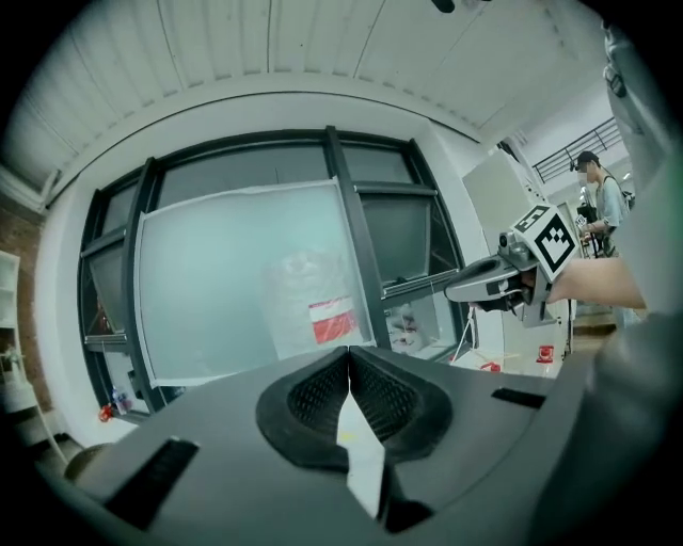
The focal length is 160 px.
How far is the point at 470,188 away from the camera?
3.356 ft

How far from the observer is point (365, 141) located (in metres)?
1.305

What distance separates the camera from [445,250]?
1338 mm

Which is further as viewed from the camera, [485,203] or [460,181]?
[460,181]

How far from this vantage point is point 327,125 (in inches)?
43.86

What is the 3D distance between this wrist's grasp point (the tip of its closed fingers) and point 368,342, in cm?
97.6

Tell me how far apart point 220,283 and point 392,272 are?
129.2cm

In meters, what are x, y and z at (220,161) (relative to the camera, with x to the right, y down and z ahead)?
(-1.047, -0.935, 1.006)

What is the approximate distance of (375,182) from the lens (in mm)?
1142

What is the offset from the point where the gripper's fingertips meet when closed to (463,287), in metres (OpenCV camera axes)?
(0.156, -0.031, 0.081)

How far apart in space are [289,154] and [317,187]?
475 millimetres

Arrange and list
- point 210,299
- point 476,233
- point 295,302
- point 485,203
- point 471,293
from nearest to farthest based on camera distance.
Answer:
point 471,293 < point 295,302 < point 210,299 < point 485,203 < point 476,233

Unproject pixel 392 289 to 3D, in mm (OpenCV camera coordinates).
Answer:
(318, 120, 1035)

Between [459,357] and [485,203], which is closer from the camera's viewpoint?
[485,203]

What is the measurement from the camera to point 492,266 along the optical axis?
0.644 ft

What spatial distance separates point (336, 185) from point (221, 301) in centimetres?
111.8

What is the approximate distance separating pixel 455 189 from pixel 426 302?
111.9cm

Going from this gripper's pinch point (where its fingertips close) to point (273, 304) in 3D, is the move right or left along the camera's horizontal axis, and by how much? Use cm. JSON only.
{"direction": "left", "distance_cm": 19.4}

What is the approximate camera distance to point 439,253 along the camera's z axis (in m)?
1.416

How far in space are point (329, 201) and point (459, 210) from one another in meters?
1.102

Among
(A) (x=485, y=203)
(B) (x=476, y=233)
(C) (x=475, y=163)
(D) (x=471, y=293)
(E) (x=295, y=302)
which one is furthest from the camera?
(C) (x=475, y=163)

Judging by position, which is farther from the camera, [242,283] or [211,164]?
[211,164]

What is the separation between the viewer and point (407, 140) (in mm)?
1377

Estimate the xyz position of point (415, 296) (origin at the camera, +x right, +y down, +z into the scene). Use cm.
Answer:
(50.7, 18.1, 107.8)

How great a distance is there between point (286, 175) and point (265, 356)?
4.301 feet

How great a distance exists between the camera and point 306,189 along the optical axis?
108.8 cm

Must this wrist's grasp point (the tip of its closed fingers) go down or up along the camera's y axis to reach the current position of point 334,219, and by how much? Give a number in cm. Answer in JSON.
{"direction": "up", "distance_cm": 42.3}
